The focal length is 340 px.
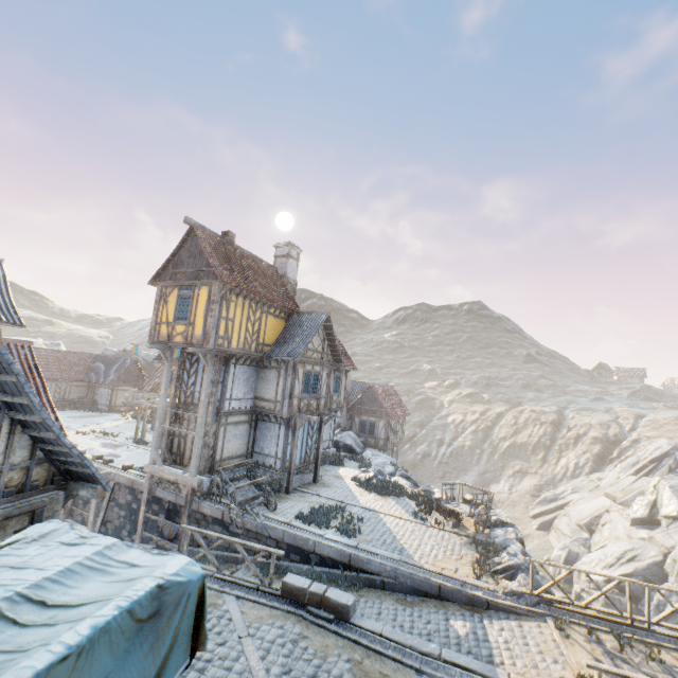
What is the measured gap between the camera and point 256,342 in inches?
704

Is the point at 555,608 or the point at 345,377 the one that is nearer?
the point at 555,608

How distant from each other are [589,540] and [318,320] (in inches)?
1328

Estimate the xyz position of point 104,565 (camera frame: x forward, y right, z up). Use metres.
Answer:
(5.18, -3.59, -3.46)

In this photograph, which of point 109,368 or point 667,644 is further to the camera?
point 109,368

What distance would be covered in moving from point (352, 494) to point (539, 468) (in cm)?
4174

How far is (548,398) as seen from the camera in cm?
7381

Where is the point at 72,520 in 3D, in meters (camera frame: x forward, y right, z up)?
(18.34, -14.42, -9.83)

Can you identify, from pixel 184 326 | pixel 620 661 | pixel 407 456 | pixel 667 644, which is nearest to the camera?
pixel 620 661

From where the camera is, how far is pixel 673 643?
30.0 feet

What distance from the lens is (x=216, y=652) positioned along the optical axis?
7.47 m

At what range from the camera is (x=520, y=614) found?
9984mm

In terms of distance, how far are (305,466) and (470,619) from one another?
11.4m

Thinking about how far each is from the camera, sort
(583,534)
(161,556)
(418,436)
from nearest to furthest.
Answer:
(161,556)
(583,534)
(418,436)

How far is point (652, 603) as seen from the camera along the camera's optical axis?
74.4 ft

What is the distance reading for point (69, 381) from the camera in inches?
1431

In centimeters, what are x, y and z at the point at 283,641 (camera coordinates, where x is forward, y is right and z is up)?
(796, -131, -711)

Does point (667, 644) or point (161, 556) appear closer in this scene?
point (161, 556)

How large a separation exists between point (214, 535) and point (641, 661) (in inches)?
456

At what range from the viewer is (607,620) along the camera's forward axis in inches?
387

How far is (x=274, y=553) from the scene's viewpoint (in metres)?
9.70

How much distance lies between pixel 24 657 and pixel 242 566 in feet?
24.1

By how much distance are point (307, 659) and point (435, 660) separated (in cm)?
294
